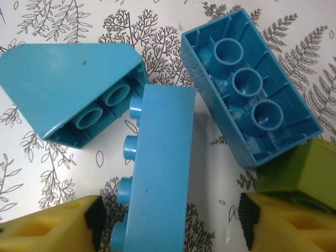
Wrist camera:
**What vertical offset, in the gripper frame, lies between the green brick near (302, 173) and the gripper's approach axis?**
The green brick near (302, 173) is 1.1 inches up.

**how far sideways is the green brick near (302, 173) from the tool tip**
Roughly 1.7 inches right.

